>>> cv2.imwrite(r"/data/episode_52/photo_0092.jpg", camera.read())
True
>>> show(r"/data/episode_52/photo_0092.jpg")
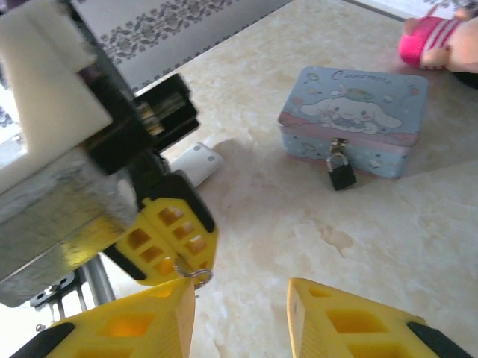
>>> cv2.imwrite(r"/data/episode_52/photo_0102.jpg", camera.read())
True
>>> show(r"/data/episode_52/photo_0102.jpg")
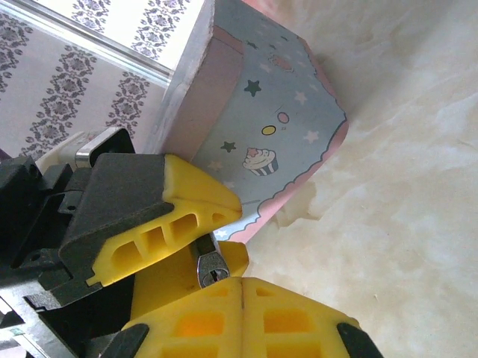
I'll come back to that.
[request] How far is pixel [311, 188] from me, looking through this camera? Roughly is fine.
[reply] Close to 18 centimetres.
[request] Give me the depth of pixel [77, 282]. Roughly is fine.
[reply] Approximately 10 centimetres.
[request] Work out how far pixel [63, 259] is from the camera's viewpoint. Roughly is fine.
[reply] Somewhere near 9 centimetres.
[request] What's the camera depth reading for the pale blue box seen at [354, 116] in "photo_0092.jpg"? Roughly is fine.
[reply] I'd say 38 centimetres.
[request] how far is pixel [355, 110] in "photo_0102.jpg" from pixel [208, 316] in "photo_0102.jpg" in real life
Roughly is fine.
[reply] Looks like 14 centimetres.
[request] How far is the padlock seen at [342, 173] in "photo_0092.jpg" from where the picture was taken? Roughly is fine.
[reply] Close to 39 centimetres.
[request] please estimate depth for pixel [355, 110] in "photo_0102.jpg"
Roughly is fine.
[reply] 16 centimetres.
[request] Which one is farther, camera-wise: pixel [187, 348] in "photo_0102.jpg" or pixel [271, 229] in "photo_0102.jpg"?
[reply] That would be pixel [271, 229] in "photo_0102.jpg".
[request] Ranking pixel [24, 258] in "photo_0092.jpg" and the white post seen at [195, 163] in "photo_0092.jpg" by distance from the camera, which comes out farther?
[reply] My answer is the white post seen at [195, 163] in "photo_0092.jpg".
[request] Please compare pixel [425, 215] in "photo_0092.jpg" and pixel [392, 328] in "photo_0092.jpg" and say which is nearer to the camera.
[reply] Pixel [392, 328] in "photo_0092.jpg" is nearer.
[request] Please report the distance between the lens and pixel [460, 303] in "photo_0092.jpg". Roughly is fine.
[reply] 31 centimetres or so.
